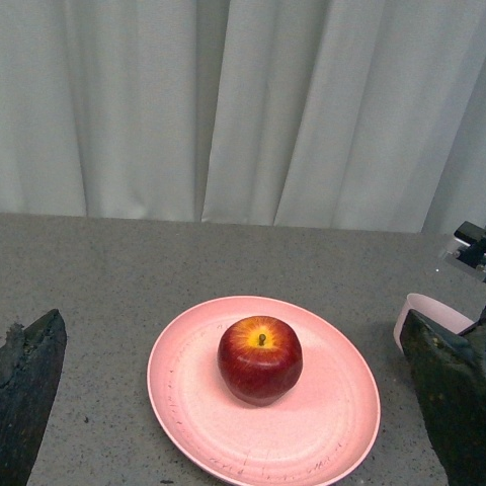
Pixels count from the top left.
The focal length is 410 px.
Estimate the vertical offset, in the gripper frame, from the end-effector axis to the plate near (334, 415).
down 10.5 inches
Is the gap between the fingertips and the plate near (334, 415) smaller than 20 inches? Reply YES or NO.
YES
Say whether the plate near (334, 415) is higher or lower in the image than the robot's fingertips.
lower
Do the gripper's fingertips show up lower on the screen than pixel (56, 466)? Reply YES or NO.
NO
